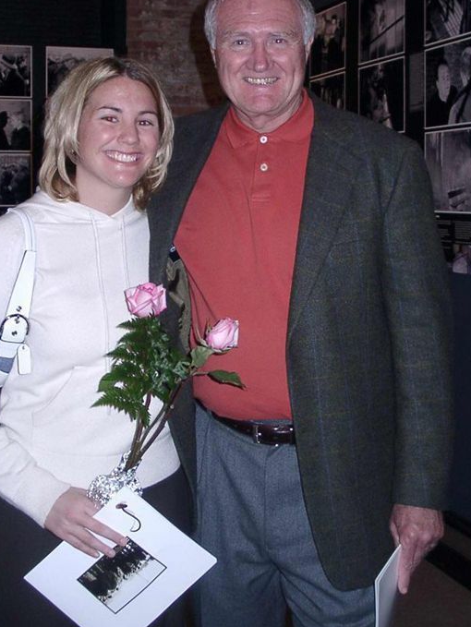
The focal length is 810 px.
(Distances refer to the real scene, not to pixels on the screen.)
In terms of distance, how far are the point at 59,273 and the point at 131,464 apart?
0.41m

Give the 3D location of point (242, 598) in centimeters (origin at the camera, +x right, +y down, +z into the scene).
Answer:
(2, 68, 200)

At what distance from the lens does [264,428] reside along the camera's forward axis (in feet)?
6.17

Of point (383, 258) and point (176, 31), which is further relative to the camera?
point (176, 31)

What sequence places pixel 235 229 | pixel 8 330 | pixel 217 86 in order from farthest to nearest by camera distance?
pixel 217 86, pixel 235 229, pixel 8 330

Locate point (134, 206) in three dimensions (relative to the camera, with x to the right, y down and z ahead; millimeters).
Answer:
(-236, -250, 1882)

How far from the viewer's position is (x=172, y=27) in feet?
19.4

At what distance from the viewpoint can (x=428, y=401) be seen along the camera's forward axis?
181cm

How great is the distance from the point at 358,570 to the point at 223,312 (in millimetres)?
634

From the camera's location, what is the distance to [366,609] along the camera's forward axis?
1.88m

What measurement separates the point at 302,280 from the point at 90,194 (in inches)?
19.7

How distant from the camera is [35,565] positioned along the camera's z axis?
1.66m

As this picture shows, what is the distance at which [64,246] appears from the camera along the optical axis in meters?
1.68

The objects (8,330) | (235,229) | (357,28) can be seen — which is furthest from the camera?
(357,28)

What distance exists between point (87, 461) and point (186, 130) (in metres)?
0.95

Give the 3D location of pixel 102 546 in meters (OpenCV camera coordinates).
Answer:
(-0.25, 0.45, 1.60)

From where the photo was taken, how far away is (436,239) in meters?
1.82

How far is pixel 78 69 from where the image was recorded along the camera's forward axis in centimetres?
176

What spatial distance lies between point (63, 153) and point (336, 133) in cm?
63

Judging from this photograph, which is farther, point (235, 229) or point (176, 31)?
point (176, 31)

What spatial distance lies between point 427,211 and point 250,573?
3.10ft

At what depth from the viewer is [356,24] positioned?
13.5ft

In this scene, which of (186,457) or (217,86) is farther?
(217,86)
